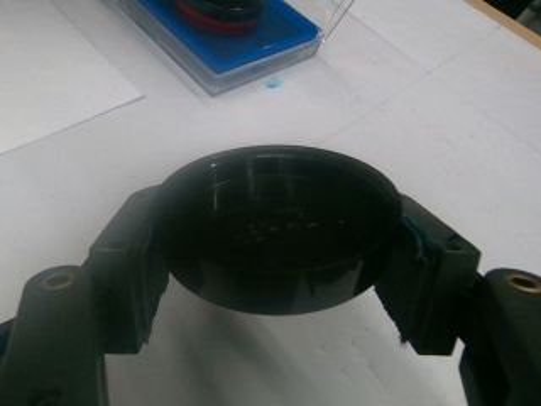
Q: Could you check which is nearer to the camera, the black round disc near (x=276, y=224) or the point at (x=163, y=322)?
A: the black round disc near (x=276, y=224)
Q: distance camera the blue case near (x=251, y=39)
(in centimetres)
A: 20.2 cm
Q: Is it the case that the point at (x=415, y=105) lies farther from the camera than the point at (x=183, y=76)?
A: yes
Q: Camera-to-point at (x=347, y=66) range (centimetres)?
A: 24.3 cm
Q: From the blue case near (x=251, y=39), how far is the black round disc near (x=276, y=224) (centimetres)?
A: 14.9 cm
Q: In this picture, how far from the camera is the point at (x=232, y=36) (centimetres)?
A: 19.9 cm
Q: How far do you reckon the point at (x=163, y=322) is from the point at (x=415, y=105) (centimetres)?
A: 20.2 cm
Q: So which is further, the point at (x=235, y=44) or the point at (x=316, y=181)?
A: the point at (x=235, y=44)
